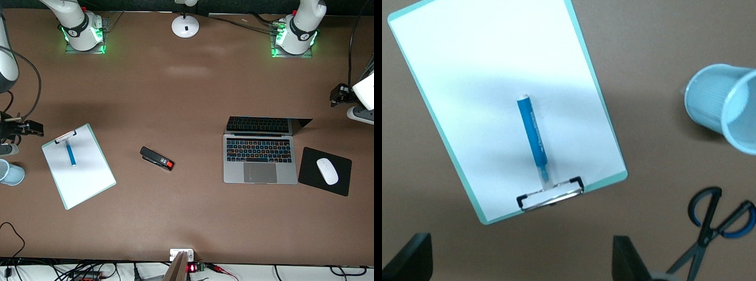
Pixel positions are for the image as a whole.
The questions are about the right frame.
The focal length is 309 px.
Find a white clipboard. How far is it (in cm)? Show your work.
Pixel: (472, 42)
Edges: (436, 125), (590, 61)
Size in pixels = sqrt((590 - 436)**2 + (125 - 61)**2) = 167 px
Physical size ~ 22.1 cm
Distance from the camera = focal length * physical size / size in pixels = 309 * 22.1 / 167 = 40.9 cm
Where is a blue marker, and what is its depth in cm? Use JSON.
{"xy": [533, 135], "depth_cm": 40.1}
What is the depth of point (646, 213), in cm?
44.1
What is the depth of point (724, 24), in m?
0.376
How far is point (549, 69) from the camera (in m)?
0.393
